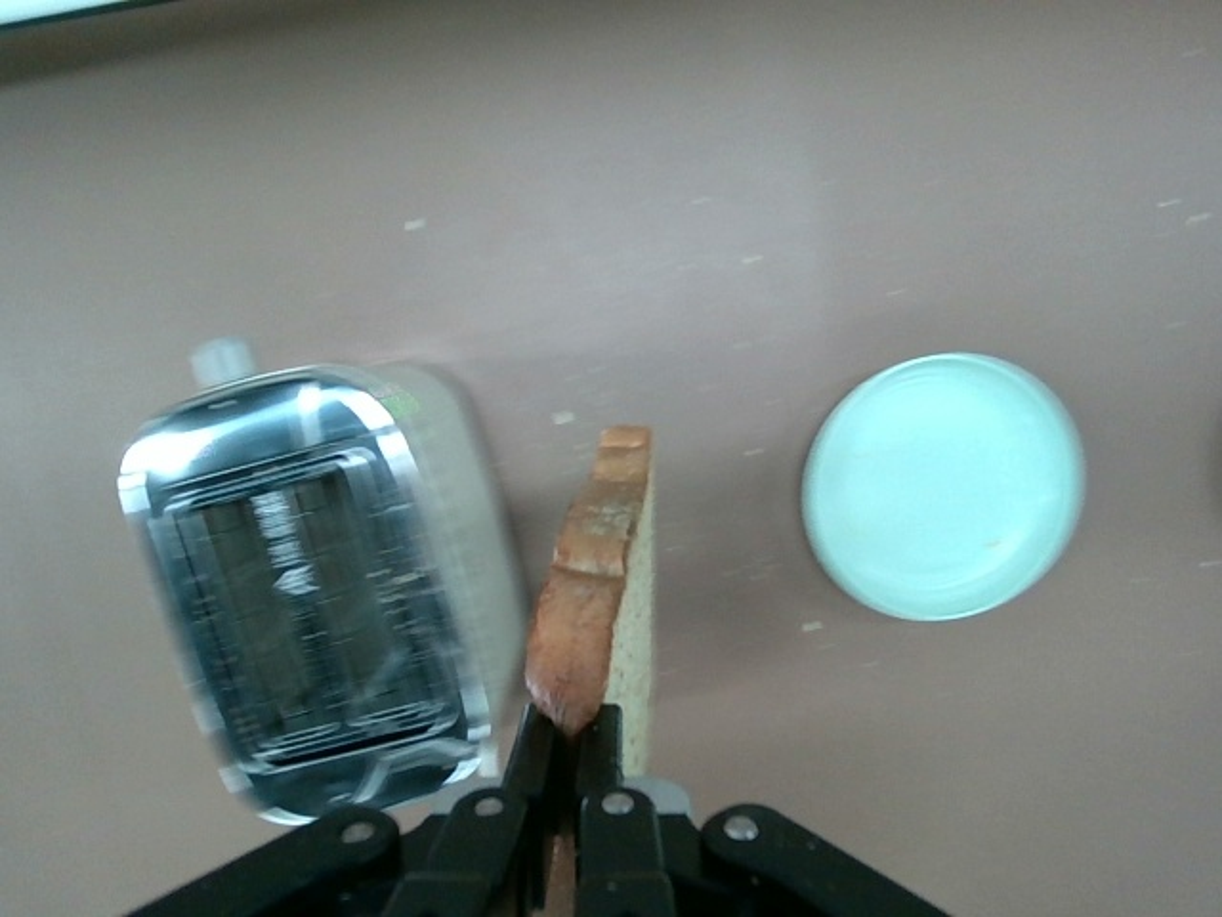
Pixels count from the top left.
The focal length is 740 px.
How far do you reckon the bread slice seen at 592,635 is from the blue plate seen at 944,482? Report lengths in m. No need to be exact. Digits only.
0.47
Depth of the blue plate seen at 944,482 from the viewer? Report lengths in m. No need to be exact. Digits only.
0.55
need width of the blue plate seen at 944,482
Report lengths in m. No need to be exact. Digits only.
0.20
